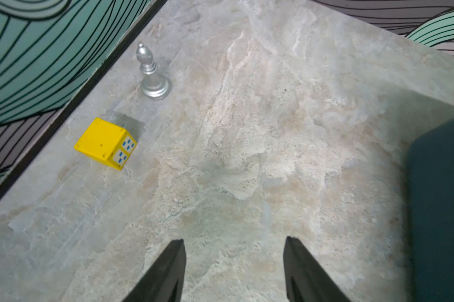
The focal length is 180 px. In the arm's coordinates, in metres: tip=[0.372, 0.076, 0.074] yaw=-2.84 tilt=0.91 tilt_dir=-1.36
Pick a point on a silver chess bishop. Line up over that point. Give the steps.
Silver chess bishop: pixel (155, 85)
Where the gripper would land: (225, 239)
Offset right in the picture ≈ -0.077 m
Offset up in the picture ≈ 0.138 m
Picture right, in the arm's axes = (cos(yaw), sin(yaw)) = (cos(-2.84), sin(-2.84)) = (-0.955, -0.297)
Picture up, in the arm's axes = (-sin(yaw), cos(yaw)) = (0.297, -0.955)
Move = offset right · picture right + offset up · picture up = -0.077 · (-0.955, -0.297) + 0.138 · (0.297, -0.955) = (0.115, -0.109) m
Goal = tip + move = (0.372, 0.076) + (0.115, -0.109) = (0.487, -0.033) m
Distance to move = √(0.115² + (-0.109)²) = 0.158 m
Lined up already (within 0.02 m)? 0.158 ≥ 0.02, so no
